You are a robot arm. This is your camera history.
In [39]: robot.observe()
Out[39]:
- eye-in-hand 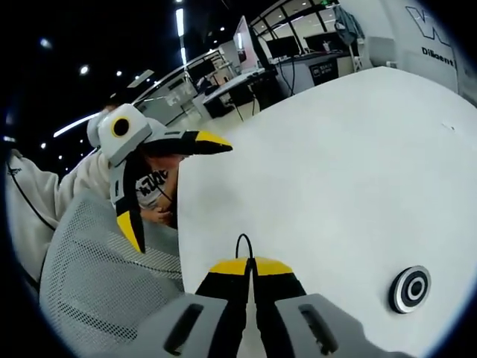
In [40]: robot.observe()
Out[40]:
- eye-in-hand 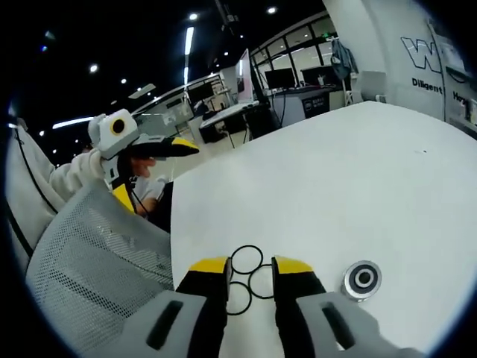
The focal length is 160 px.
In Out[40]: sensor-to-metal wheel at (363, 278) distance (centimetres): 9.7
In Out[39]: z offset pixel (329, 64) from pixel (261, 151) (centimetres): 111.2
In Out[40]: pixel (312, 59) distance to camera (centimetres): 257.3
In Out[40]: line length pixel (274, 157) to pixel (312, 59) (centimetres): 384.2
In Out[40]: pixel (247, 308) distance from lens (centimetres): 13.0
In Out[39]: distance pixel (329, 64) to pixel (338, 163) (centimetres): 214.6
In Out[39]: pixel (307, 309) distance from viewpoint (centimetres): 4.4
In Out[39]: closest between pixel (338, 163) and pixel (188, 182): pixel (338, 163)
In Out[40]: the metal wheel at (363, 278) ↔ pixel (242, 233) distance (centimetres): 17.4
